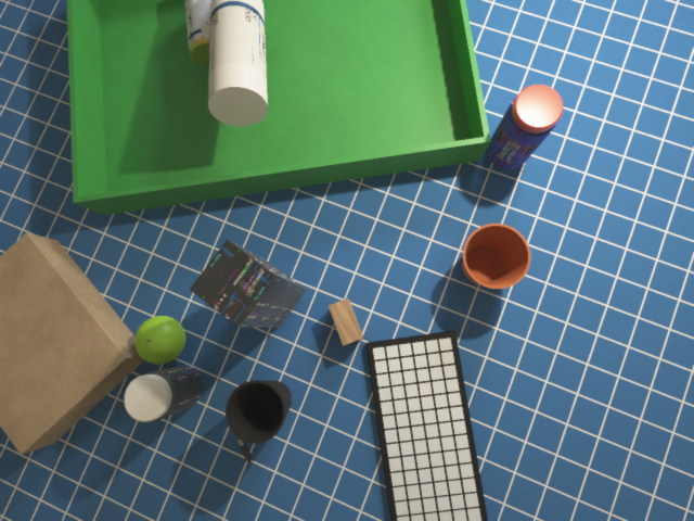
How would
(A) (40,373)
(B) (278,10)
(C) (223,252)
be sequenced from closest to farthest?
(C) (223,252)
(A) (40,373)
(B) (278,10)

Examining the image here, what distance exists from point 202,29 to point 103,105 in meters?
0.222

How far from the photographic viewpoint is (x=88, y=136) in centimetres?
71.0

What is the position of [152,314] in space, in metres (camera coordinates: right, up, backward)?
(-0.301, -0.083, -0.708)

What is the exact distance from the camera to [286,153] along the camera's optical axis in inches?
28.55

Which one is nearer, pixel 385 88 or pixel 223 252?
pixel 223 252

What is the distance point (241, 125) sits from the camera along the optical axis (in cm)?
63.6

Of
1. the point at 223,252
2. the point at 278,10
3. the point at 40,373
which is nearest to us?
the point at 223,252

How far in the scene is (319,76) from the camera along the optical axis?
0.740m

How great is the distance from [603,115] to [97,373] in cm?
82.9

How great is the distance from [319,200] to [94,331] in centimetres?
37.3

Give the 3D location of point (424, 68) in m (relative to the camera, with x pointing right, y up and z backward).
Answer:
(0.123, 0.303, -0.727)

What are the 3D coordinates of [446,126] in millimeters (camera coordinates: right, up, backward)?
(154, 208, -711)

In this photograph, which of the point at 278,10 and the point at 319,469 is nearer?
the point at 319,469

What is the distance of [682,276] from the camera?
65.4 cm

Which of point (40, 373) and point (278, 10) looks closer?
point (40, 373)

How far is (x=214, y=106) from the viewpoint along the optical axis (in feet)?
1.961

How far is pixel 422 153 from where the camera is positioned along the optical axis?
2.104ft

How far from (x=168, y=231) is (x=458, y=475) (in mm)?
559

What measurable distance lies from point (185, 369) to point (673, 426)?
26.96 inches

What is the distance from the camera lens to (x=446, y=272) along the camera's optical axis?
68.1cm

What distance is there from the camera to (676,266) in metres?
0.656

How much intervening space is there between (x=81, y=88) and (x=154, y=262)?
290 mm
